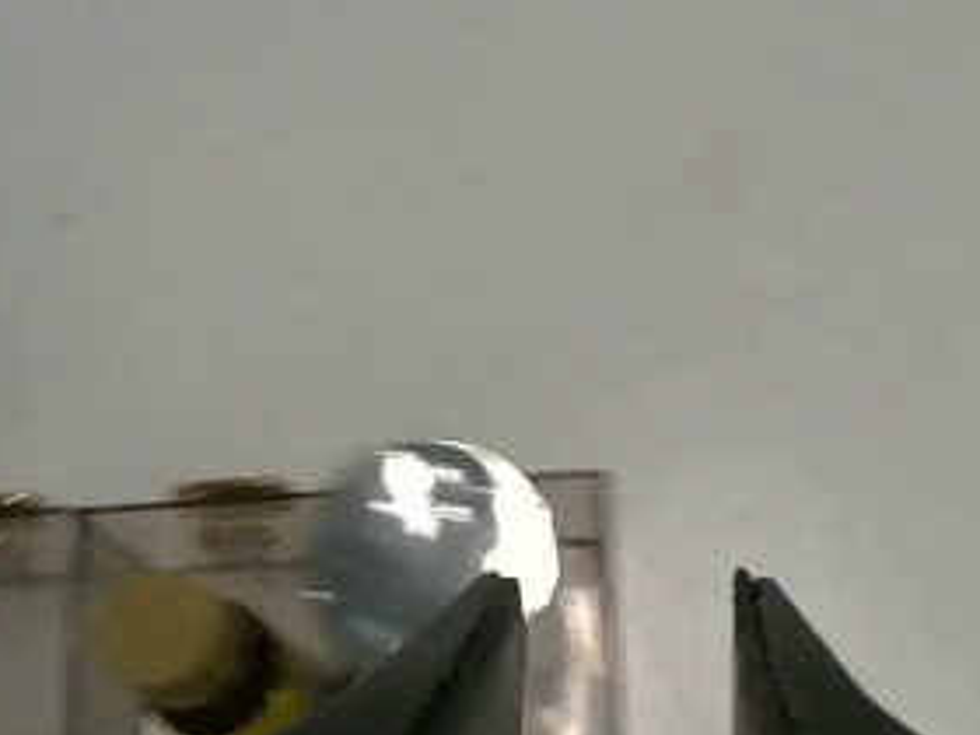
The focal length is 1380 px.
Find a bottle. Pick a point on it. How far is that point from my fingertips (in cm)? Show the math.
Where the fingertips would meet: at (625, 610), depth ≈ 14.9 cm
Bottle: at (204, 663), depth ≈ 30.4 cm
Ahead = object depth − fingertip depth = 30.4 − 14.9 = 15.5 cm
Right of the fingertips ≈ -10.0 cm
Down from the fingertips ≈ 2.9 cm
Total distance = √(ahead² + right² + down²) = √(15.5² + (-10.0)² + 2.9²) = 18.7 cm
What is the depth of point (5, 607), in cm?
46.1
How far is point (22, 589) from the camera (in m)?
0.463
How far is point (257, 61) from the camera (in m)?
0.537
